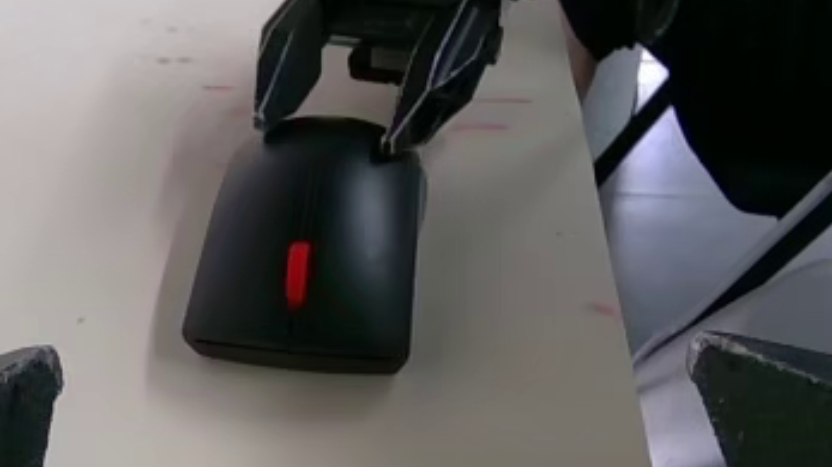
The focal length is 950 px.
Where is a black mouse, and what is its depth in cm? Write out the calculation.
Pixel: (305, 271)
Opposite edges: (210, 231), (415, 254)
Apparent span = √((415 - 210)² + (254 - 231)²) = 206 px
True span ≈ 5.8 cm
Distance = focal length × true span / apparent span = 950 × 5.8 / 206 = 26.7 cm
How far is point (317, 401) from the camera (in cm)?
23.7
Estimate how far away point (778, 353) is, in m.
0.093
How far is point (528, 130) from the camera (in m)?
0.332
